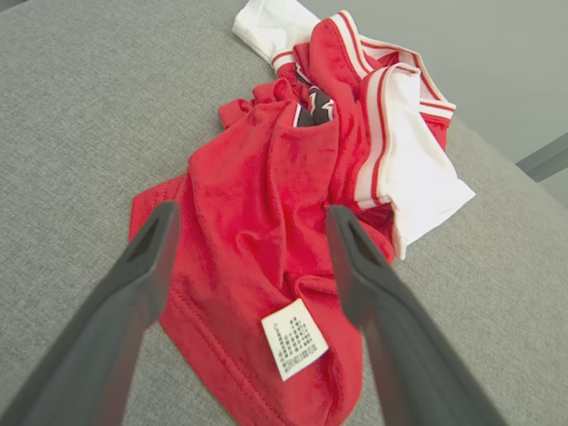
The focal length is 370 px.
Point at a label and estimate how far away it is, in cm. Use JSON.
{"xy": [294, 338], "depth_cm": 14.9}
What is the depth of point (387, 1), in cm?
57.8
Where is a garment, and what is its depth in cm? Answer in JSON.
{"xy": [249, 262], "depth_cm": 15.9}
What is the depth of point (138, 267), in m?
0.077
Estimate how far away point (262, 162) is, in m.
0.177
